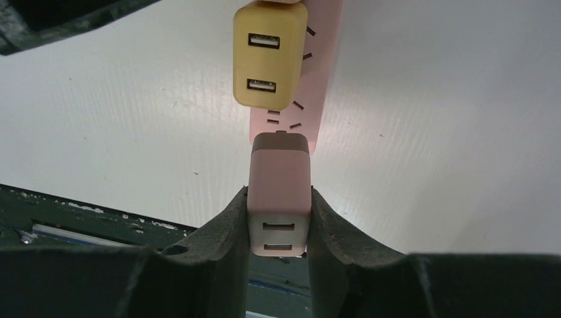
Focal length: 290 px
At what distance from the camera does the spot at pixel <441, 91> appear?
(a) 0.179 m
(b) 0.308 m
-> (a) 0.179 m
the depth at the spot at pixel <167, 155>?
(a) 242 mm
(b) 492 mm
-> (a) 242 mm
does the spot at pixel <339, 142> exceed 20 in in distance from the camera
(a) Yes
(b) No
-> (b) No
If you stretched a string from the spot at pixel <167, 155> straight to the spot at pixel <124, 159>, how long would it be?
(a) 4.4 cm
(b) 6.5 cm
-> (a) 4.4 cm
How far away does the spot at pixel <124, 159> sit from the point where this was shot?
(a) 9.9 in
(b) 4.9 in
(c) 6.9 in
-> (a) 9.9 in
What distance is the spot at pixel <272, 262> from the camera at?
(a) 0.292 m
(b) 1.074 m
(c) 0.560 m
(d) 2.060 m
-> (a) 0.292 m
